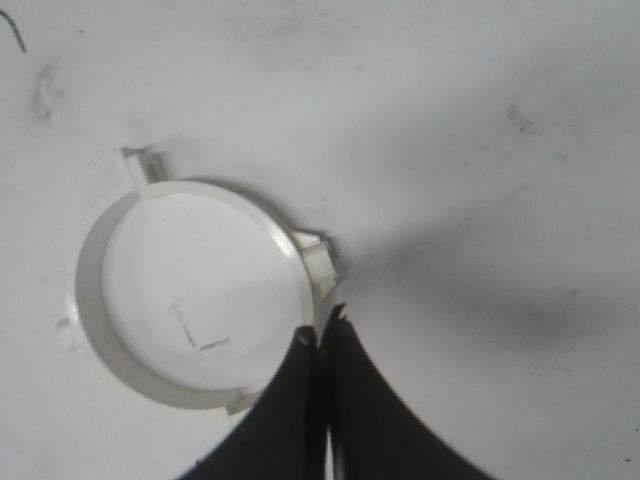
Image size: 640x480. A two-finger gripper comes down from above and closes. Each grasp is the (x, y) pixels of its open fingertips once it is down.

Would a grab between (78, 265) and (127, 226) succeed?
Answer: No

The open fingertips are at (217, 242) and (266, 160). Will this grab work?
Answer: Yes

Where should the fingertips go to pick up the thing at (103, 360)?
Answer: [[73, 230], [132, 262]]

